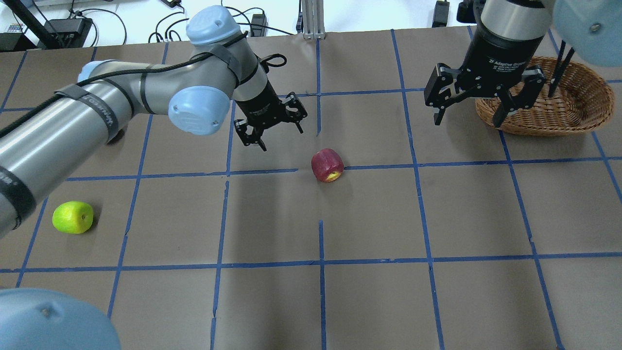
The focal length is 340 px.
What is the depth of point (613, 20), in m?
0.233
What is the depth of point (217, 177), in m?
0.896
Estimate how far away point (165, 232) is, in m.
0.835
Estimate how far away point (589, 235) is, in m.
0.781
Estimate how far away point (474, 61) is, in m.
0.430
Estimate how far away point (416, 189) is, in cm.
84.3
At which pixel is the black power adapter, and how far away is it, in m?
(441, 13), 1.155 m
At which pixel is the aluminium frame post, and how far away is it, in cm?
(313, 10), 97.1 cm
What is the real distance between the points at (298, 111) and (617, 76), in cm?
92.0
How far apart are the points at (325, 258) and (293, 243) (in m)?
0.083
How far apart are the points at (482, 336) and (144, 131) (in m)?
0.982
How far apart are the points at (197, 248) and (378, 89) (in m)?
0.652
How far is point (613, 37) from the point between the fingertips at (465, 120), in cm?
30.7
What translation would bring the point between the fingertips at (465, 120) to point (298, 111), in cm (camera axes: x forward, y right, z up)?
16.8, -27.7, 4.7
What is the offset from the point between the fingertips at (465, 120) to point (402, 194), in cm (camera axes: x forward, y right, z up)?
29.8, -2.4, -13.5
